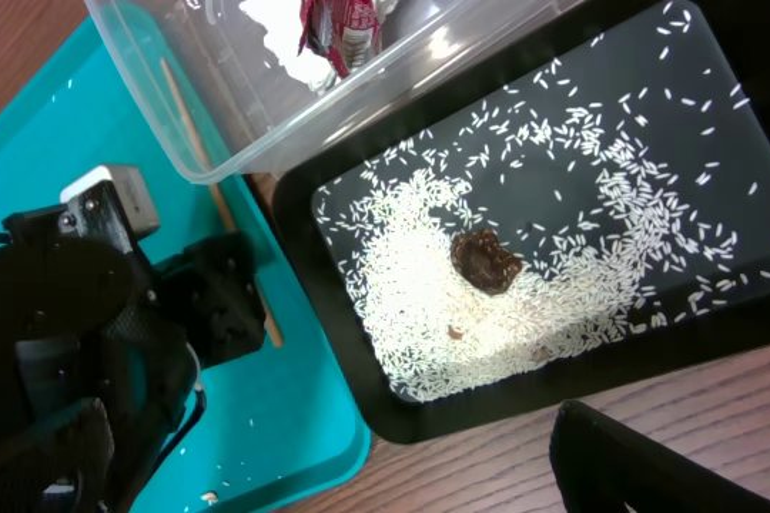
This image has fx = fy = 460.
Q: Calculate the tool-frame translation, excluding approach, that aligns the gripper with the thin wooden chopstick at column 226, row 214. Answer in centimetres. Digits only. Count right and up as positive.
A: [-8.1, -4.9]
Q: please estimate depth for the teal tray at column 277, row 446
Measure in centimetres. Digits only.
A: 36.3
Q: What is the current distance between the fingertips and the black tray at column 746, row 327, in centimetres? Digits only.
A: 25.8
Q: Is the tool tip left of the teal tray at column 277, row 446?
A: No.
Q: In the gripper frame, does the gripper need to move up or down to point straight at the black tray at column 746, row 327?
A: down
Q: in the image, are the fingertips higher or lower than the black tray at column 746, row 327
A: Lower.
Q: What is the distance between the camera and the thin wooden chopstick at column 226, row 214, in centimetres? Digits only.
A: 35.8
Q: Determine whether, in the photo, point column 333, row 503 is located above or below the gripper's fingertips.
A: Below.
